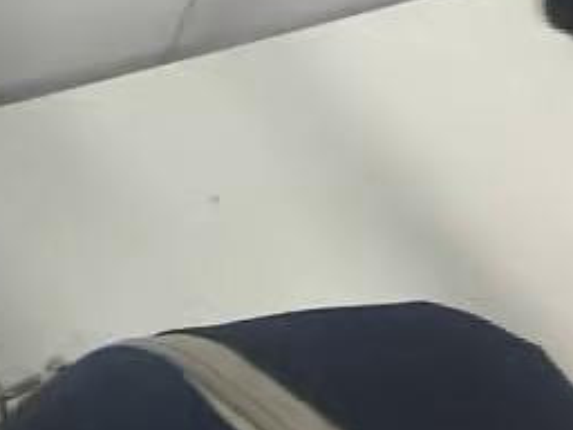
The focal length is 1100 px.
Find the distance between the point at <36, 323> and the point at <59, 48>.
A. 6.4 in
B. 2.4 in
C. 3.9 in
A
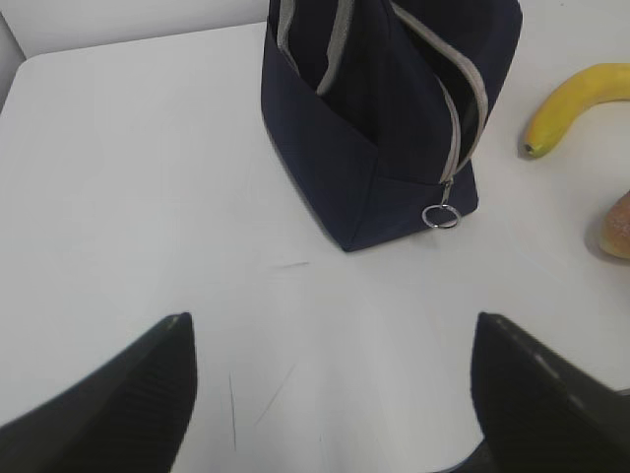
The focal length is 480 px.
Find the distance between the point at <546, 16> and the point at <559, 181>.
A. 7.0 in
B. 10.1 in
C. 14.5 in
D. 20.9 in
B
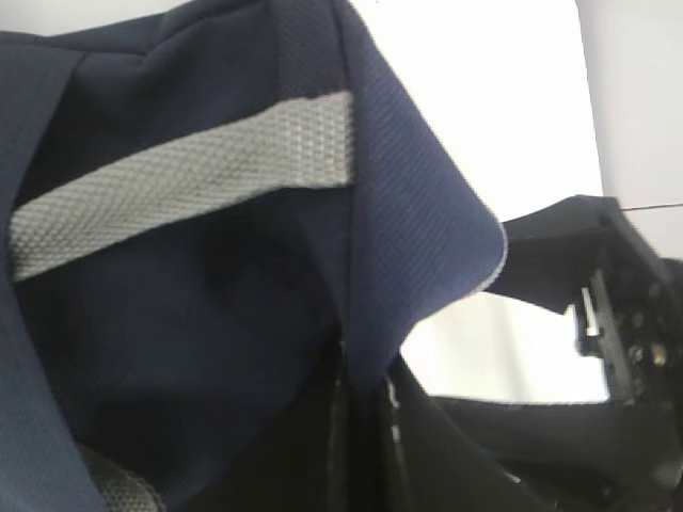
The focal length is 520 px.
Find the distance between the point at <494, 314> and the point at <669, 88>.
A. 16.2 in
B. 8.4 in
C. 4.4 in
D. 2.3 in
A
